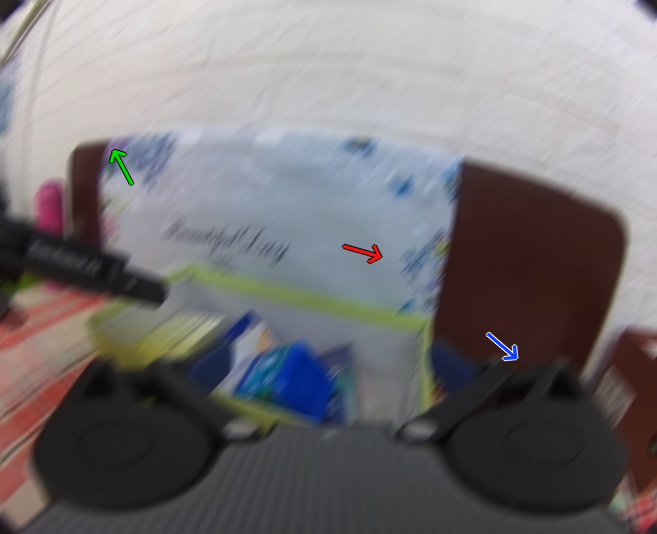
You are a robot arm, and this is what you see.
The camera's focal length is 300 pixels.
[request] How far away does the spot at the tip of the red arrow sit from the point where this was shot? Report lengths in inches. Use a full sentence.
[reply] From the lens, the spot at the tip of the red arrow is about 11.2 in away.
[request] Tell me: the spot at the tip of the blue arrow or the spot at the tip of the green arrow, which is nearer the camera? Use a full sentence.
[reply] Looking at the spot at the tip of the blue arrow and the spot at the tip of the green arrow, what sits nearer the lens is the spot at the tip of the blue arrow.
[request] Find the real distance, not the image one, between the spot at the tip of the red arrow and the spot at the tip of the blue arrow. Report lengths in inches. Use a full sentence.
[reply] From the spot at the tip of the red arrow to the spot at the tip of the blue arrow it is 7.3 in.
